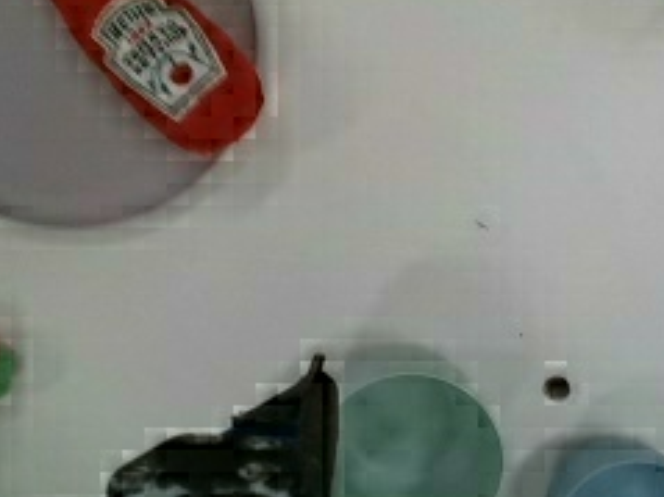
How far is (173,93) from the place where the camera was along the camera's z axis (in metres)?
0.454

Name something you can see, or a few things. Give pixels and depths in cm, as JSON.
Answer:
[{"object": "ketchup bottle", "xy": [143, 34], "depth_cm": 45.1}, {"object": "green cup", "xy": [412, 451], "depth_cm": 53.3}]

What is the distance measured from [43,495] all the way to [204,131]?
0.261 metres

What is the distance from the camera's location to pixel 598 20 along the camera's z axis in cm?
49.7

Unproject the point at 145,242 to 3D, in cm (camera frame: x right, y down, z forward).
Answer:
(-11.1, -0.3, 51.6)

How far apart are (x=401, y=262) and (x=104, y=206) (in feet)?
0.580

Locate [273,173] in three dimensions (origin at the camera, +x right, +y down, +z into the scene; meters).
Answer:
(-0.035, -0.045, 0.511)

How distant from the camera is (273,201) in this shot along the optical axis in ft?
1.685

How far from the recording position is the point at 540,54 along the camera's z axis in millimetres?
501

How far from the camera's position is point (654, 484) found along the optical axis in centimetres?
53.5

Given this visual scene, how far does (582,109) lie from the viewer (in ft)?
1.691

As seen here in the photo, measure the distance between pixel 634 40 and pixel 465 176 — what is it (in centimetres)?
12.8

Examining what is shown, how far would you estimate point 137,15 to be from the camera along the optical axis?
45.1 centimetres

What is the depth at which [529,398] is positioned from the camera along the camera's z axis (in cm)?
54.4

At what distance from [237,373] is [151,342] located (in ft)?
0.181
